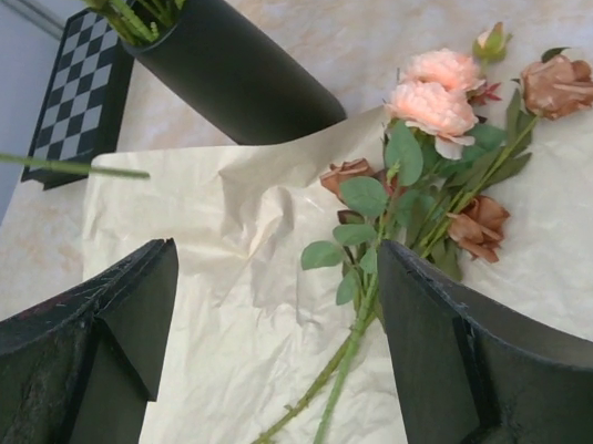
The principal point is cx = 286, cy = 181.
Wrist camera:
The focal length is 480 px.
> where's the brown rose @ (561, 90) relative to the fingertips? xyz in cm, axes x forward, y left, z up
17.3, -19.0, 8.2
